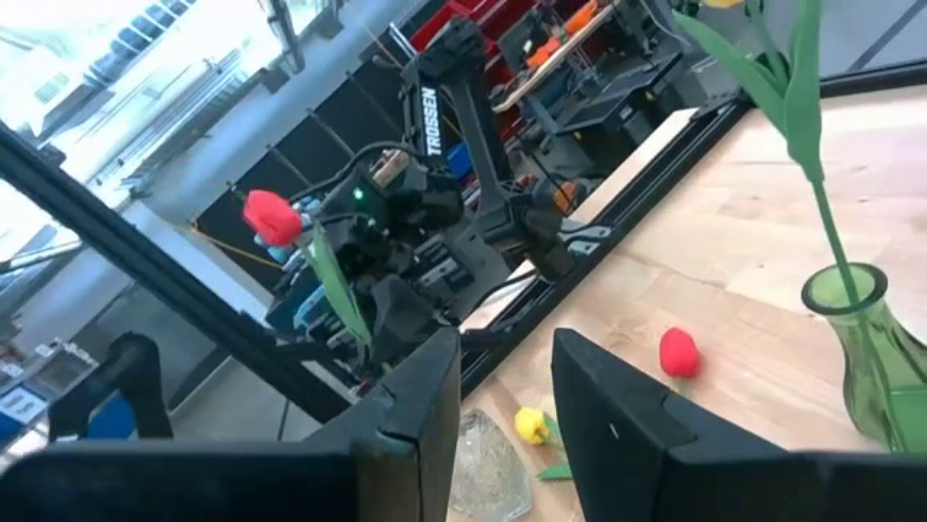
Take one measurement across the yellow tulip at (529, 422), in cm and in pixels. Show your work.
Actual size ≈ 3.7 cm
Edge pixels: (525, 408), (537, 444)
Size in pixels = √((537 − 525)² + (444 − 408)²) = 38 px
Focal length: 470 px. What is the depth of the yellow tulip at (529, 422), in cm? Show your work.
Distance = focal length × actual size / size in pixels = 470 × 3.7 / 38 = 45.8 cm
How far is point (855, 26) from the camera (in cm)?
218.1
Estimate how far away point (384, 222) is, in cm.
50.2
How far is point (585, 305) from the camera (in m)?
0.612
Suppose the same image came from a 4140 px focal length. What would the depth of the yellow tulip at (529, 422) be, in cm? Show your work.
Distance = focal length × actual size / size in pixels = 4140 × 3.7 / 38 = 403.1 cm
